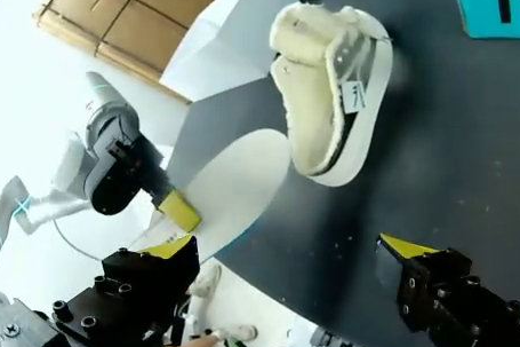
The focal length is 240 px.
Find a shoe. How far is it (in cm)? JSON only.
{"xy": [330, 72], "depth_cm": 22.0}
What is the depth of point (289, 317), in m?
1.010
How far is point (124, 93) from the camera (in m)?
1.235
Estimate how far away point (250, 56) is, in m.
0.453
